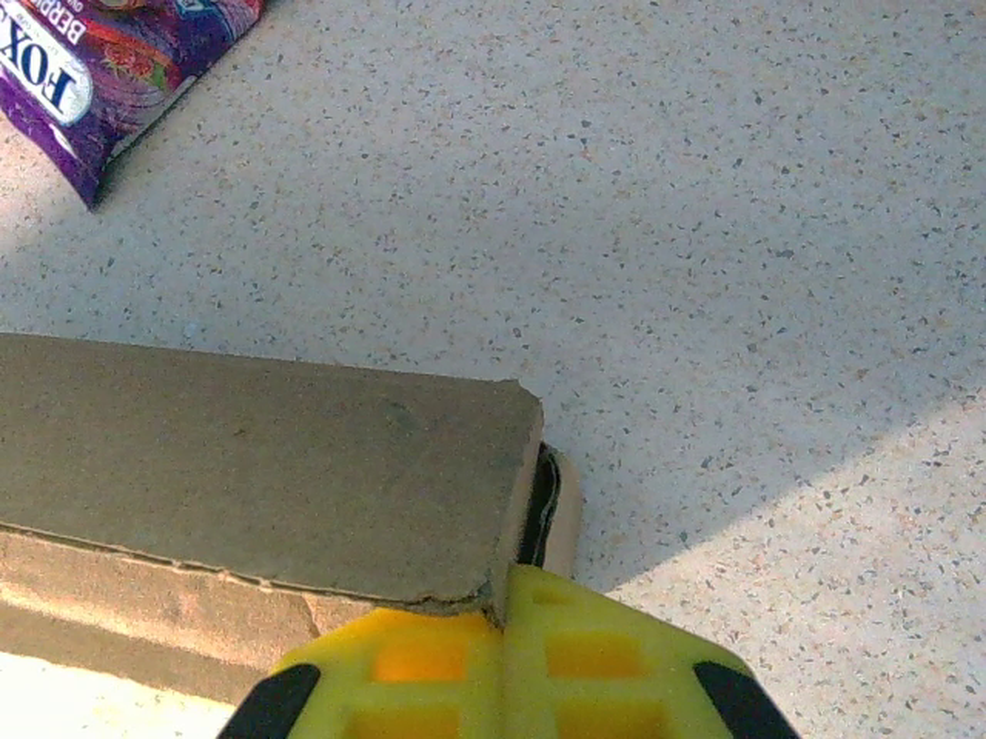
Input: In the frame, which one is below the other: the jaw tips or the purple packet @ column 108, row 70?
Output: the jaw tips
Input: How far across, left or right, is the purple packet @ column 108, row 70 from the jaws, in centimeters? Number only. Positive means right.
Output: -19.8
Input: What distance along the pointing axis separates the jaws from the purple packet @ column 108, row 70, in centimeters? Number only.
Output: 26.9
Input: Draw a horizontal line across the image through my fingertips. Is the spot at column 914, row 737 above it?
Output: no
